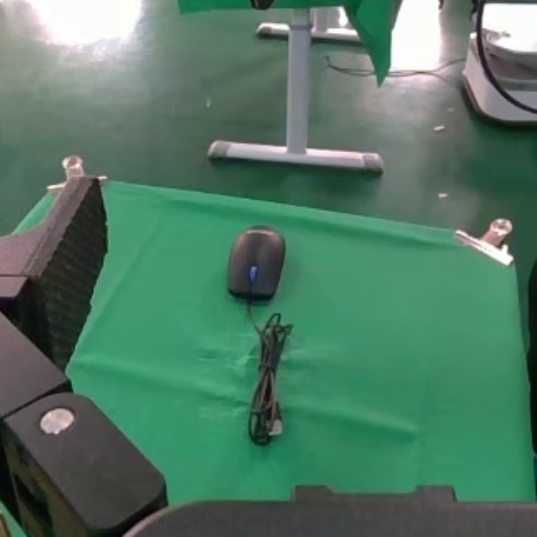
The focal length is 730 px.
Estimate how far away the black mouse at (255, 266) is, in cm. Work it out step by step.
True size ≈ 8.9 cm
Endpoints: (248, 301), (263, 227)
Size in pixels = √((263 - 248)² + (301 - 227)²) = 76 px
Distance = focal length · true size / size in pixels = 730 · 8.9 / 76 = 85.5 cm
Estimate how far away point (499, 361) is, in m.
0.74
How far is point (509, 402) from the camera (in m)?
0.70
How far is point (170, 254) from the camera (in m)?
0.85
